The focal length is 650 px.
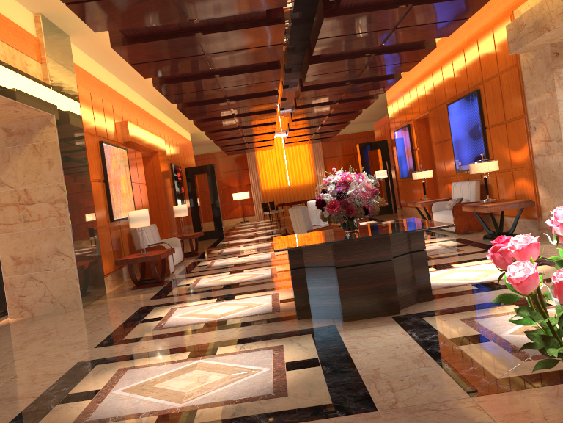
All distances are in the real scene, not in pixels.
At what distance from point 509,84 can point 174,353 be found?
7328mm

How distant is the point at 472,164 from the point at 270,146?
728 inches

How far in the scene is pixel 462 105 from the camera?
12655 millimetres

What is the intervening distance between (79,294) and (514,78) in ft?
23.9

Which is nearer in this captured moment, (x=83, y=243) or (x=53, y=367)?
(x=53, y=367)

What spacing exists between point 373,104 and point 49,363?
21489mm

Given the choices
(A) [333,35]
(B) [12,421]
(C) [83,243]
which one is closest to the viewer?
(B) [12,421]

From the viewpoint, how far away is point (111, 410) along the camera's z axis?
4.18 m

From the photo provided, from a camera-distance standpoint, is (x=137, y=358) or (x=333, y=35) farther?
(x=333, y=35)

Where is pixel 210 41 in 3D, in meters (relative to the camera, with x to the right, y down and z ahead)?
(-0.91, -2.19, 8.33)

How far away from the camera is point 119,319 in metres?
7.82

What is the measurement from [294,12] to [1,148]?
16.7ft

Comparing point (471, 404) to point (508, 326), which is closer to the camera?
point (471, 404)

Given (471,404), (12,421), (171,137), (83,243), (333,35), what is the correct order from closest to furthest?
(471,404) < (12,421) < (333,35) < (83,243) < (171,137)

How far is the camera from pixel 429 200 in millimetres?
14400

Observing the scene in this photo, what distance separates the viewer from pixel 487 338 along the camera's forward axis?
183 inches

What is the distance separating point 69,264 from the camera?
9.12 meters

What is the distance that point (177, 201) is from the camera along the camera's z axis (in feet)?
65.0

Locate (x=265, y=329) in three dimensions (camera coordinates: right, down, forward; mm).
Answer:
(-146, 1086, 6026)

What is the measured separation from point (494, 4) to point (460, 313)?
6.81 m

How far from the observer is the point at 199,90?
1184cm

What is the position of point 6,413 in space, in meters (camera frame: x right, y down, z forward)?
(-1.87, 1.38, 4.46)

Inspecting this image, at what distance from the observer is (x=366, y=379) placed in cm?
409
